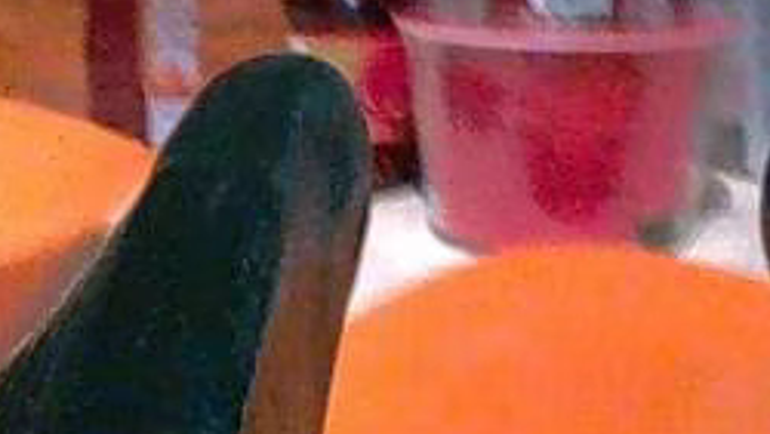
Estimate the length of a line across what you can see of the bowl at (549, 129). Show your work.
Physical span ~ 10.1 cm
Edge pixels: (420, 129), (697, 129)
Span in the image = 697 - 420 = 277 px
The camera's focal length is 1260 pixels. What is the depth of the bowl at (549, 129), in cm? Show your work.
Depth = focal length * physical span / span in the image = 1260 * 10.1 / 277 = 45.9 cm
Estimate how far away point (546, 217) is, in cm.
44.6
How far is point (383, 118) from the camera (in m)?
0.533
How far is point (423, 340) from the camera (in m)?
0.336
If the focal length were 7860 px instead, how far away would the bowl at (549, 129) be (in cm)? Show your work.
Depth = focal length * physical span / span in the image = 7860 * 10.1 / 277 = 286.6 cm
